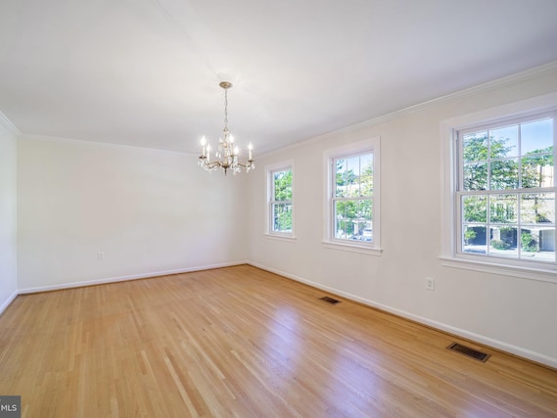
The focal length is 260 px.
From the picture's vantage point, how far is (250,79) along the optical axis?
245cm

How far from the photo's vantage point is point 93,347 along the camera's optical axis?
2498 mm

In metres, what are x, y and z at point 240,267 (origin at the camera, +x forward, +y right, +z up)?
(5.98, -0.89, -1.35)

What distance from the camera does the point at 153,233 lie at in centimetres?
512

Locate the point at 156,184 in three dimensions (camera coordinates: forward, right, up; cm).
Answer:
(515, -246, 49)

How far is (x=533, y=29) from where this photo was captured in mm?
1894

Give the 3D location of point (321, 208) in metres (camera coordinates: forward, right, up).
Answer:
(4.42, 0.70, 0.02)

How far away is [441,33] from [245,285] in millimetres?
4114

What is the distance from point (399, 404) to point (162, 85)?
3288 mm

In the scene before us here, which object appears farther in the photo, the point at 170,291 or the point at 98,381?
the point at 170,291

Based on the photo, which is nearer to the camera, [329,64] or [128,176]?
[329,64]

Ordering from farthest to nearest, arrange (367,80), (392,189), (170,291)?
1. (170,291)
2. (392,189)
3. (367,80)

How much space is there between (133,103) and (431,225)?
3.67 m

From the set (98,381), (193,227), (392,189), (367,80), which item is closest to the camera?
(98,381)

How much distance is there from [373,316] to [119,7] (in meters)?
3.78

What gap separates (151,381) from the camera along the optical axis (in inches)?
79.5

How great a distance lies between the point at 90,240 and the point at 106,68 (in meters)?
3.44

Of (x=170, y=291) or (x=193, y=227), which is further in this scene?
(x=193, y=227)

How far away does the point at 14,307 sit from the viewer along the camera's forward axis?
342 cm

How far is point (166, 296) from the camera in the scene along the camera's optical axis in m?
4.02

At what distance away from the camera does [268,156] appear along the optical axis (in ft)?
18.5

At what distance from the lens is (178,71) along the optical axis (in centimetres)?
228

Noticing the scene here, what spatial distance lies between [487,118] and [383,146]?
1091 millimetres
